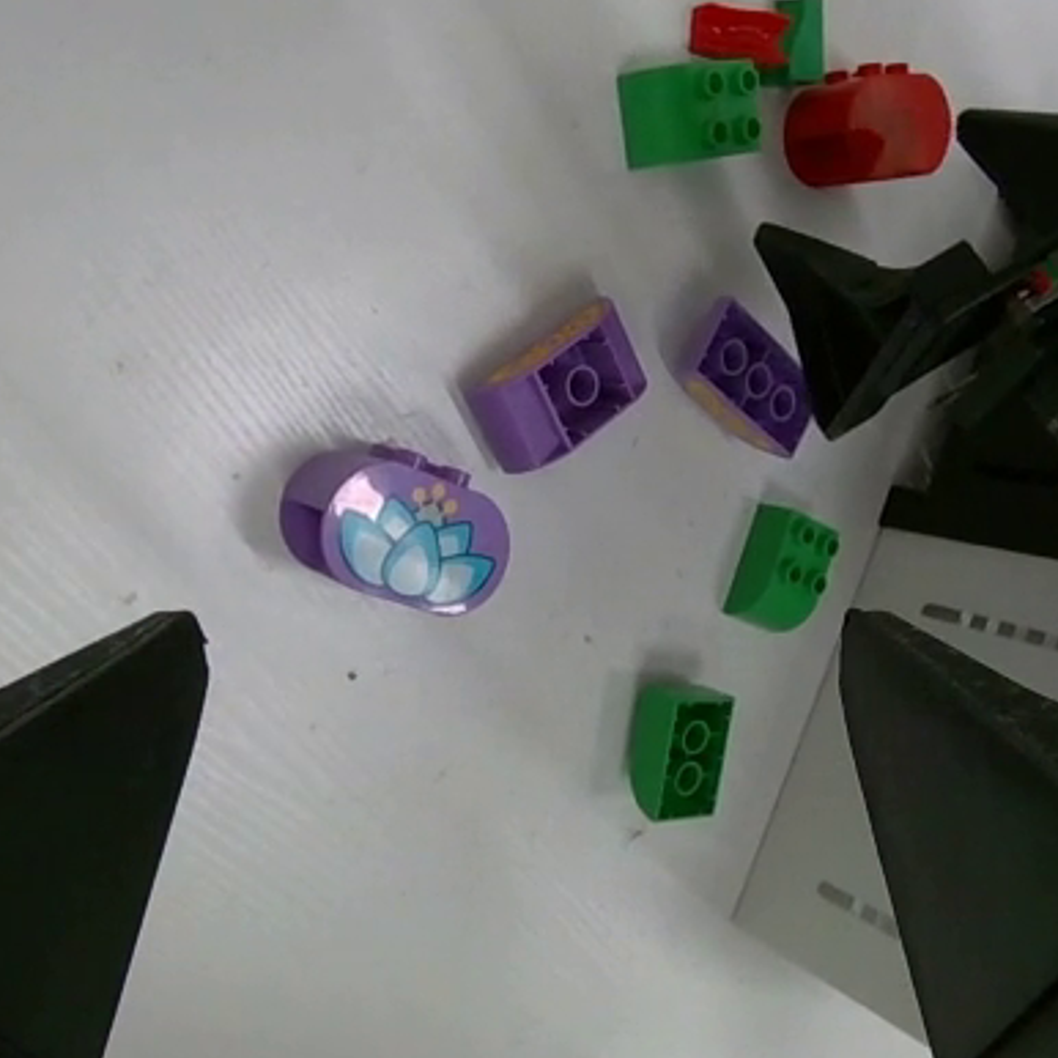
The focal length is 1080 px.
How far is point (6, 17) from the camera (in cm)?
25.7
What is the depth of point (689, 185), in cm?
38.8
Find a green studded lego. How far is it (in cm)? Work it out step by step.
Position in the image: (686, 111)
Endpoints: (685, 65), (697, 160)
Size in the image = sqrt((697 - 685)**2 + (160 - 65)**2) = 96 px
Actual size ~ 3.1 cm
Distance = focal length * actual size / size in the image = 1080 * 3.1 / 96 = 34.9 cm
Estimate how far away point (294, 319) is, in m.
0.310
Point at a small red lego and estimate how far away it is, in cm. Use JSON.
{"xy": [722, 28], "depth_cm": 37.5}
